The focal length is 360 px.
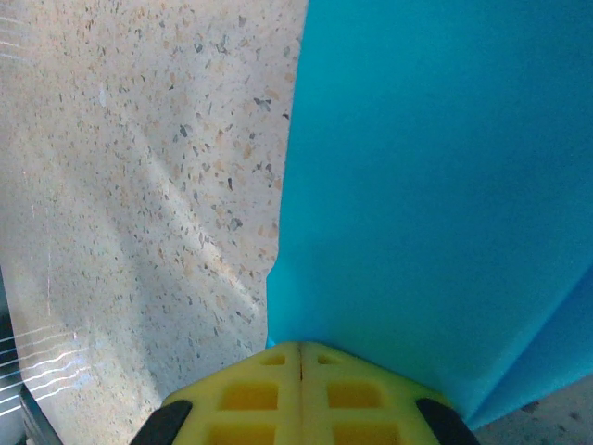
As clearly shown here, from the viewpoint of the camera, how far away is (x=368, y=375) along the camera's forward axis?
72 millimetres

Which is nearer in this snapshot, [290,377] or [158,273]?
[290,377]

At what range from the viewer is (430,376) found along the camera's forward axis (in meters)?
0.069

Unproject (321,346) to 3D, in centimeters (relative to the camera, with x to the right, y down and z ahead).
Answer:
(0.6, 2.9, 8.7)

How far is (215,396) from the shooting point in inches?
2.59

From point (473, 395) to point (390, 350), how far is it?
0.017 metres

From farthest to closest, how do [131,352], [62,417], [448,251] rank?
[62,417], [131,352], [448,251]

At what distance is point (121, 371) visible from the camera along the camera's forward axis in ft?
0.666

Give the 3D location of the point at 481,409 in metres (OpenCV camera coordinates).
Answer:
(0.033, 0.033, 0.064)

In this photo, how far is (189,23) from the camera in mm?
110

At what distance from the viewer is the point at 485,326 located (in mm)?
60

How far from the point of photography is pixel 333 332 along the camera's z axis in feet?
0.277

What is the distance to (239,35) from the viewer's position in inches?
3.74

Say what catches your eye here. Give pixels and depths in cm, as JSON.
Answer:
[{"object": "speckled table", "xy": [139, 185], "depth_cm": 15.1}]

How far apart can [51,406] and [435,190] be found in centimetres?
47.0

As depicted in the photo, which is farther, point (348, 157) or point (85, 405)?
point (85, 405)

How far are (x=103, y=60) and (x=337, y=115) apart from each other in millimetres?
136
